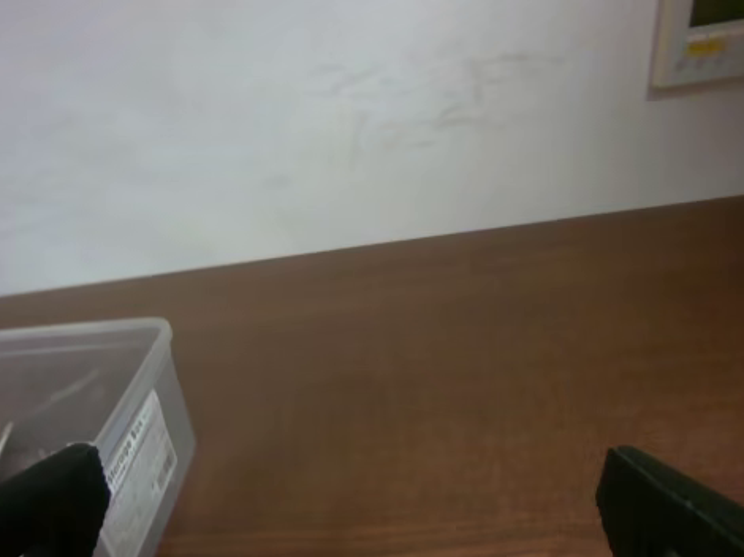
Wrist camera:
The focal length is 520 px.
* **the container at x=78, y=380 offset left or right of the fingertips:** left 19.0 centimeters
* **remaining end effector advance to the container:** 22.1 centimeters
